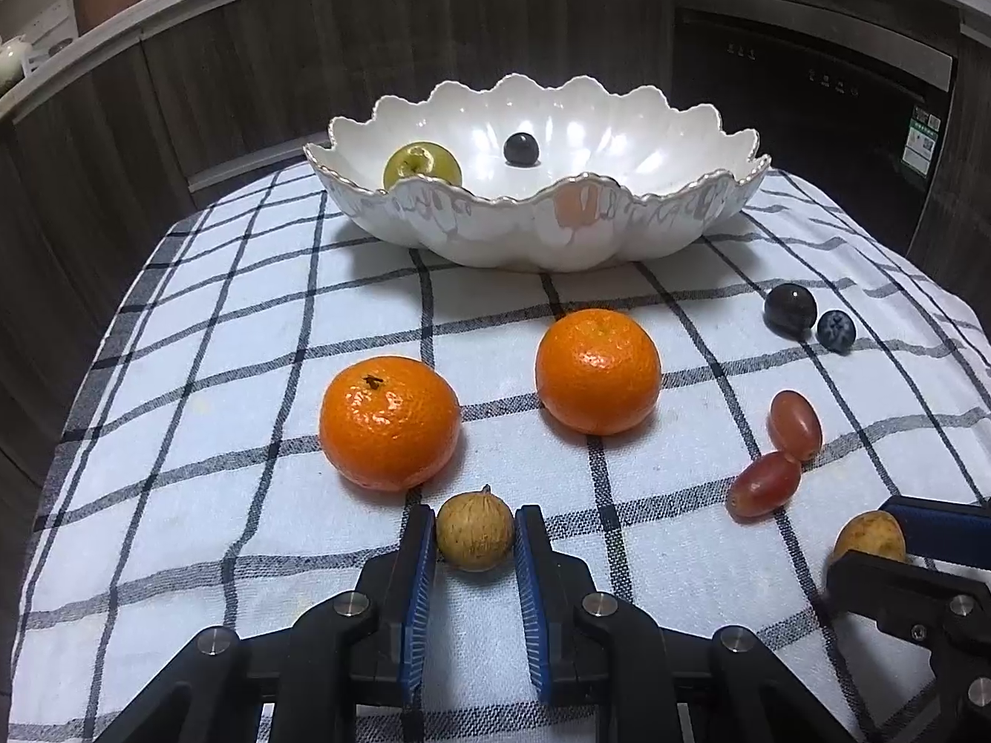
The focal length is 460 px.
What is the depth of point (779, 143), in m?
0.521
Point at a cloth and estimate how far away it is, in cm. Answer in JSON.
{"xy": [220, 344], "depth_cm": 21.4}
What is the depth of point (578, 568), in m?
0.094
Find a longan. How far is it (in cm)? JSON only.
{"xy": [474, 531], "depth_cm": 11.3}
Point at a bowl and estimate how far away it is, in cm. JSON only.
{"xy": [666, 218], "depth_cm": 17.1}
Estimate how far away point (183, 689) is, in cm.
5.1
